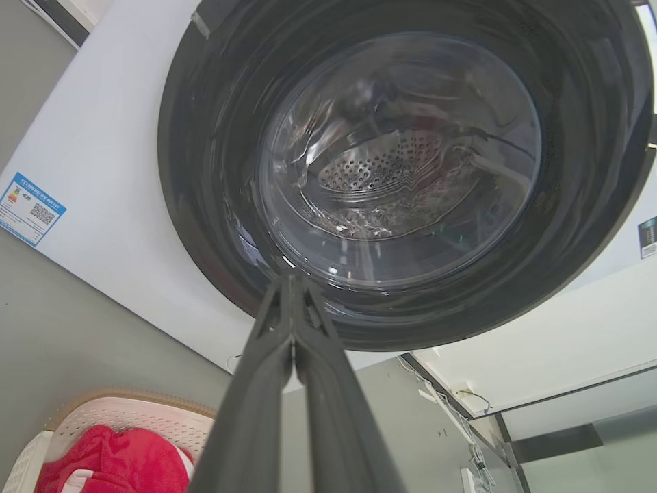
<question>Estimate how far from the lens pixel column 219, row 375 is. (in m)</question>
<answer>0.632</answer>
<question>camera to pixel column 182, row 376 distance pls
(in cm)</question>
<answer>57.2</answer>
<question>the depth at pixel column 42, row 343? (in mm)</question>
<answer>414</answer>
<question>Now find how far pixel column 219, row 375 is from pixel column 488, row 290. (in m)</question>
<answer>0.496</answer>
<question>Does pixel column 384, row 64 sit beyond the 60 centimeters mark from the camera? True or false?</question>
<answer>false</answer>
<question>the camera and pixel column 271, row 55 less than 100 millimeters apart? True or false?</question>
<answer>false</answer>
